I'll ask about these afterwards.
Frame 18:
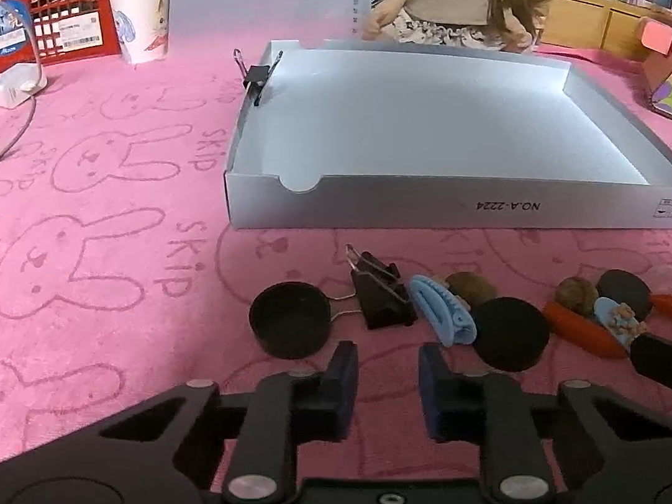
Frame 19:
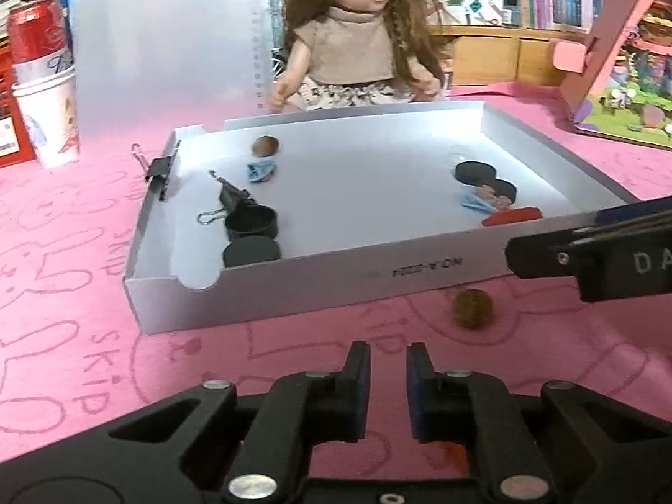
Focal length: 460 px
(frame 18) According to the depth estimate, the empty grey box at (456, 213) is 9.6 inches from the camera.
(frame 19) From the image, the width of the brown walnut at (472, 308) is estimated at 0.9 inches.
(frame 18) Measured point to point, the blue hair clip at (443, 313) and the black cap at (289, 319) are 2.5 inches apart.
